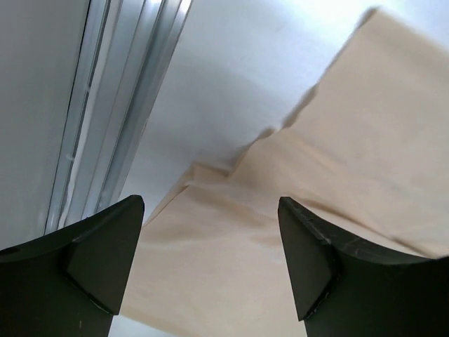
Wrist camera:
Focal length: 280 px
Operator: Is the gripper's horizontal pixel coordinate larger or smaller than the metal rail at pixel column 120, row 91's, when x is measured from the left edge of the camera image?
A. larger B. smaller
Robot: A.
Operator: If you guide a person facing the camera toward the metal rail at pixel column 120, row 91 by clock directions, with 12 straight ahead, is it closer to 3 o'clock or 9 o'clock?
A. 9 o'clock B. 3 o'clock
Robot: B.
